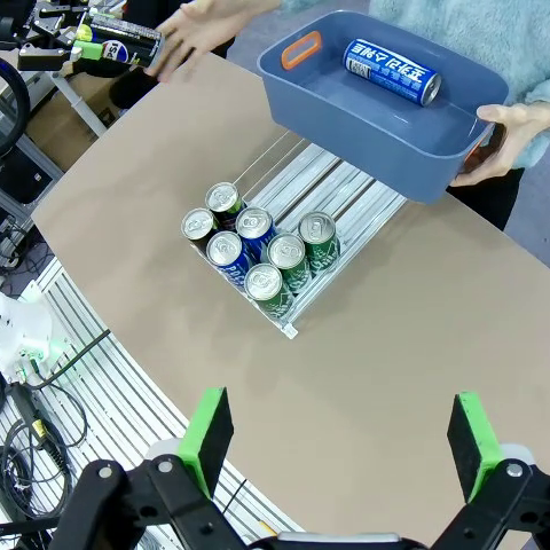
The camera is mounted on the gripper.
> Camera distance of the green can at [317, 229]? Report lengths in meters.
0.558 m
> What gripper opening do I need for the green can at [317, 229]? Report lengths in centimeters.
4.6 cm
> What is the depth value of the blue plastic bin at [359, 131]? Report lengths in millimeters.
435 mm
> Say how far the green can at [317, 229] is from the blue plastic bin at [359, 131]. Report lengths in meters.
0.163 m
